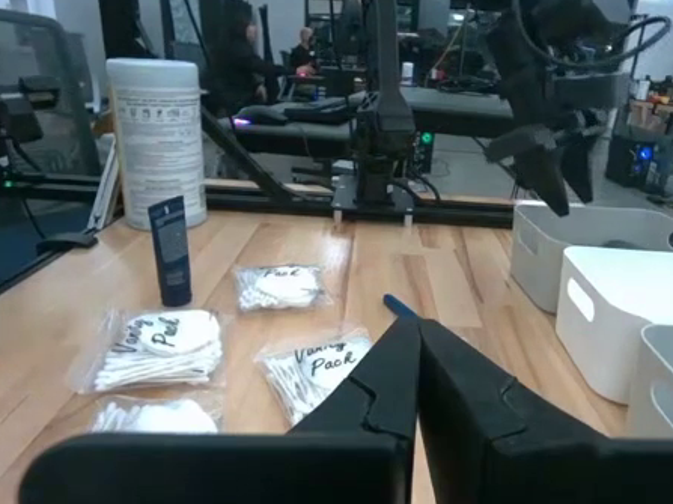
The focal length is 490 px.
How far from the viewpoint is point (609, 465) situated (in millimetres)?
34

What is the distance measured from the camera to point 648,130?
4.234m

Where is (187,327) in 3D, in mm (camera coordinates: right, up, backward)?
(-117, -60, -396)

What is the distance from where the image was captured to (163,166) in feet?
2.068

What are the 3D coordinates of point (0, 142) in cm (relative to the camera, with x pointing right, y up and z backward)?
(-50.0, 16.5, -76.7)

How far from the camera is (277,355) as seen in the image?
0.389 meters

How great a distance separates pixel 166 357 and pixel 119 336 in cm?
4.6

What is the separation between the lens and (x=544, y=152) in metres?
0.450

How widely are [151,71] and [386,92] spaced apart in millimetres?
301

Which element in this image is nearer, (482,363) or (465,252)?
(482,363)

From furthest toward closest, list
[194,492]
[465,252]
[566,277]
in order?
1. [465,252]
2. [566,277]
3. [194,492]

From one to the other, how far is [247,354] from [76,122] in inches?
39.70

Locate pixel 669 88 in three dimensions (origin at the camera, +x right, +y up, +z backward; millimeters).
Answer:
(2905, 1435, -3987)

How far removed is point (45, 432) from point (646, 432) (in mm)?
376

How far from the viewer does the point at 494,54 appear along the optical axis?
489mm

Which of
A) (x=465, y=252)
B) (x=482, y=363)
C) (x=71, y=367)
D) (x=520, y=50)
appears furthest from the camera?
(x=465, y=252)

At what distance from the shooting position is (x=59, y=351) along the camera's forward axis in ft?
1.317

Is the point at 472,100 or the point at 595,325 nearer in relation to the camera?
the point at 595,325

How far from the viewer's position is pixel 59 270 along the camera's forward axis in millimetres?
545

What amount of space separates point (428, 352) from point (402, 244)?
1.874 feet

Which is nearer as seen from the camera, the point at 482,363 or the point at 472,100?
the point at 482,363

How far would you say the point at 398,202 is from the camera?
2.460 ft

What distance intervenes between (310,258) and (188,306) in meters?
0.170
